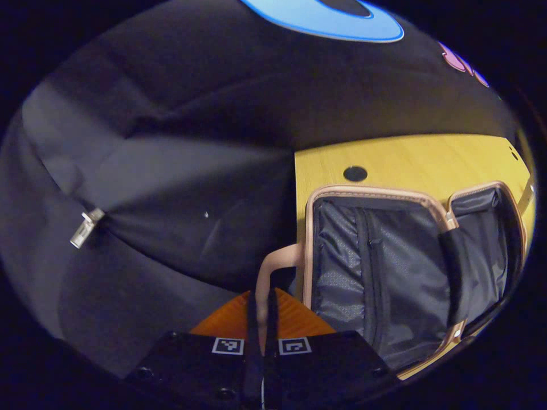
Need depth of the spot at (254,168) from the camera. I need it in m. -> Maybe 0.463 meters.
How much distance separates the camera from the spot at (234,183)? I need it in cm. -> Close to 44.8 centimeters.
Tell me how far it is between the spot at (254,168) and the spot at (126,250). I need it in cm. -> Roughly 37.3 centimeters in a straight line.
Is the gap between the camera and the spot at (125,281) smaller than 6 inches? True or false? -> False.
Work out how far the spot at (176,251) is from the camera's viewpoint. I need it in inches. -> About 14.2 inches.
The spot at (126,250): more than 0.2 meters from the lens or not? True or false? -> True.
